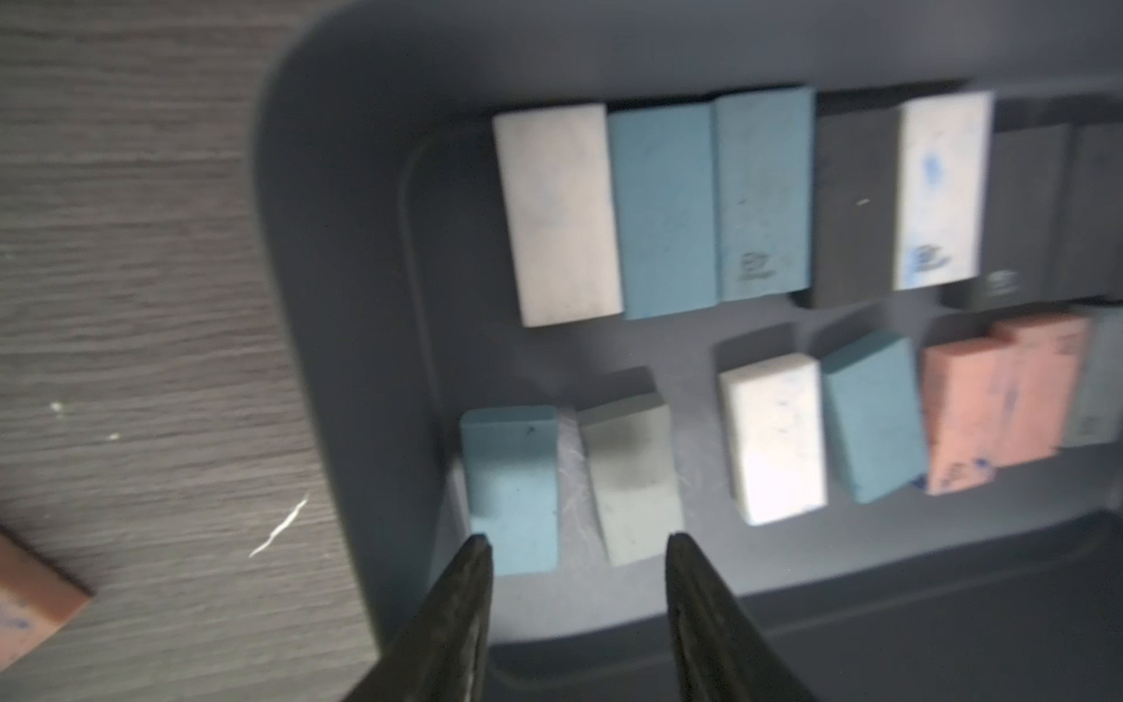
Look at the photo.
Prompt: please estimate depth for the grey eraser at column 632, row 480
Response: The grey eraser at column 632, row 480 sits about 4.4 inches away.

Prompt: How much jaw opening does the grey eraser at column 632, row 480 require?
Response: Probably around 1.0 inches.

Prompt: Actual length of the grey eraser at column 632, row 480, please.
Response: I'd say 1.8 inches.

Prompt: What is the depth value of the blue eraser at column 510, row 486?
Response: It's roughly 4.2 inches from the lens.

